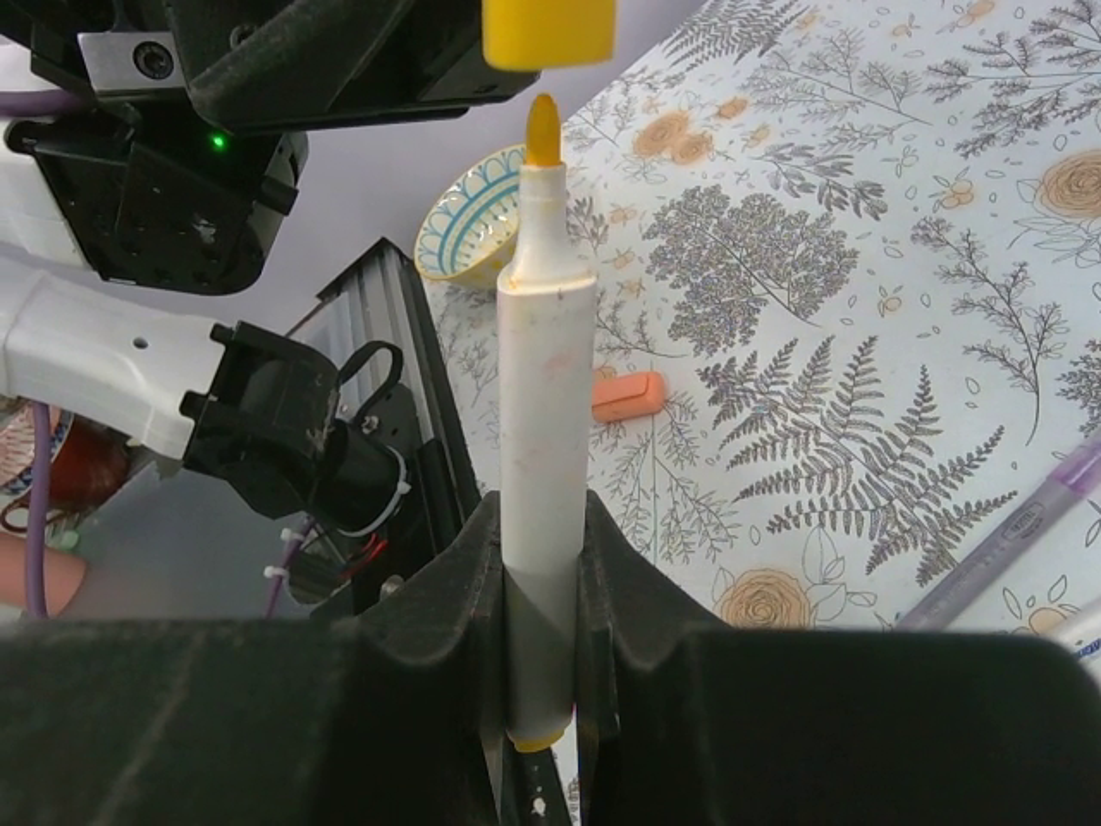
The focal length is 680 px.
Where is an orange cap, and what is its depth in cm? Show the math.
Location: (628, 394)
Opposite edges: (625, 375), (631, 418)
Apparent span = sqrt((631 - 625)^2 + (418 - 375)^2) = 43 px
Real span ≈ 2.3 cm
Distance from the camera = focal length * real span / apparent span = 680 * 2.3 / 43 = 36.4 cm
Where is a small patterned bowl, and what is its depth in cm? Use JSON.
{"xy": [465, 217], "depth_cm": 52.9}
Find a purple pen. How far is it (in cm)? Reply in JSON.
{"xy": [1015, 534], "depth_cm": 23.4}
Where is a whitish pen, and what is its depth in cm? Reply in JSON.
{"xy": [546, 431], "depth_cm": 9.2}
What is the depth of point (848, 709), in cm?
3.2
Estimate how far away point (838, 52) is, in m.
0.431
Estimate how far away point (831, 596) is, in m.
0.269
